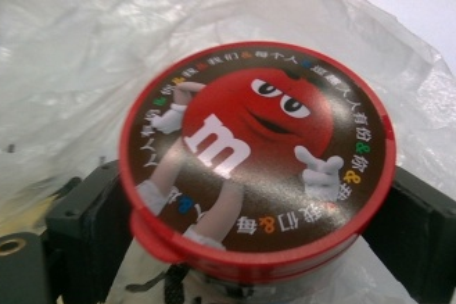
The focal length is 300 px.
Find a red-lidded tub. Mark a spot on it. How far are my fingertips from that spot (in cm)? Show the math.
Where the fingertips would meet: at (251, 189), depth ≈ 11.2 cm
Red-lidded tub: at (258, 150), depth ≈ 5.8 cm
Ahead = object depth − fingertip depth = 5.8 − 11.2 = -5.4 cm
Right of the fingertips ≈ -0.3 cm
Down from the fingertips ≈ -1.1 cm
Distance = √(ahead² + right² + down²) = √((-5.4)² + (-0.3)² + (-1.1)²) = 5.5 cm
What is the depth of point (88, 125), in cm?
16.9
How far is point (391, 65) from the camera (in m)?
0.178
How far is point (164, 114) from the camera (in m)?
0.064
